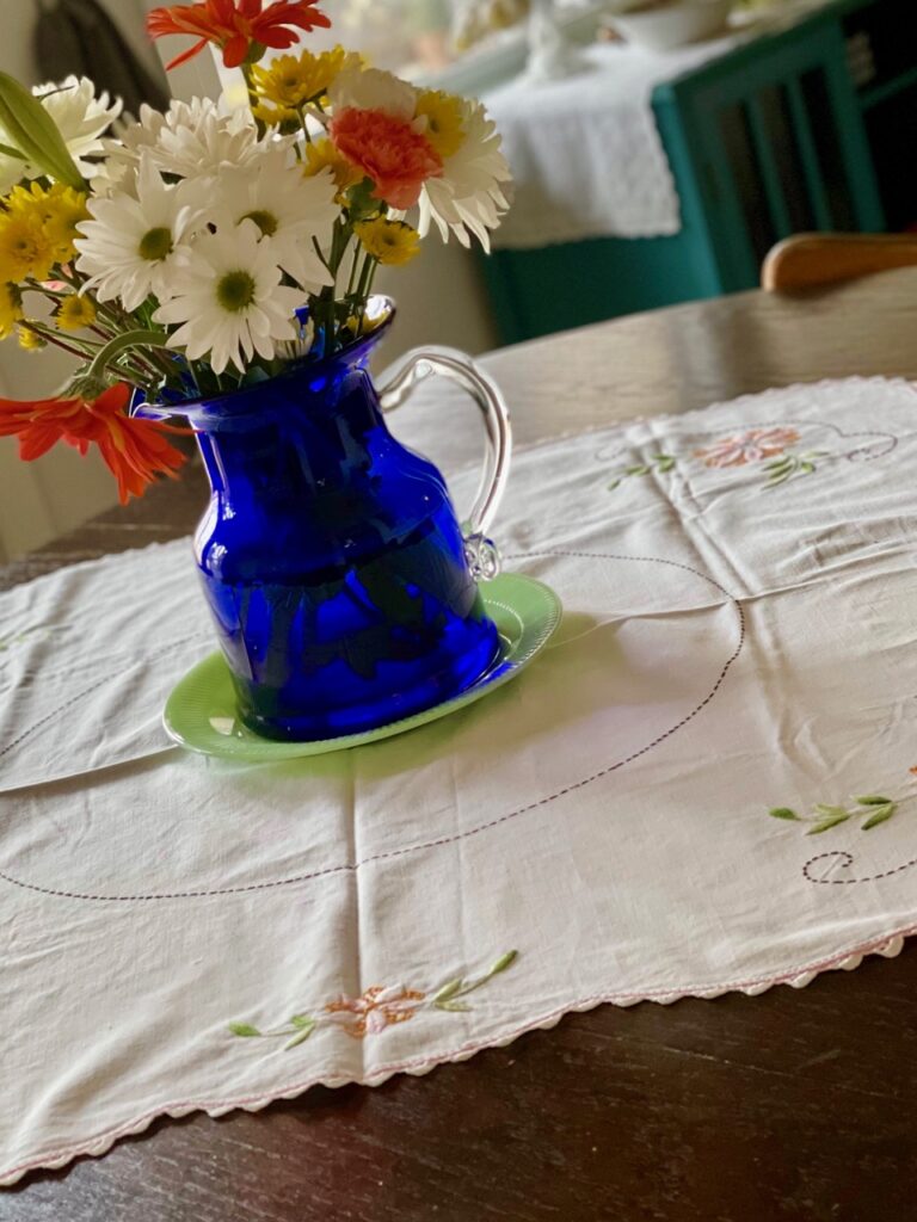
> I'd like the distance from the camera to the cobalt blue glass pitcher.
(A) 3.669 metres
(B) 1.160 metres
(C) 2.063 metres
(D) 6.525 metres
(B) 1.160 metres
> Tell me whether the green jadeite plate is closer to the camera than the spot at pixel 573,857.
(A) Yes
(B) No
(B) No
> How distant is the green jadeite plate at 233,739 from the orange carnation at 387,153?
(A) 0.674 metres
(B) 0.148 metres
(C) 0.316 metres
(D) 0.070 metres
(C) 0.316 metres
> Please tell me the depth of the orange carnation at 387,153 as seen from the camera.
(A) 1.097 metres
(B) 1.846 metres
(A) 1.097 metres
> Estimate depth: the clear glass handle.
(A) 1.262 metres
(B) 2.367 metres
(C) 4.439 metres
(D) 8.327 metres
(A) 1.262 metres
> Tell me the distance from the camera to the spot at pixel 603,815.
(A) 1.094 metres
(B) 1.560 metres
(A) 1.094 metres
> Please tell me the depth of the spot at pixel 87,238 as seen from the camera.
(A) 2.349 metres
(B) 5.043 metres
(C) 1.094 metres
(C) 1.094 metres
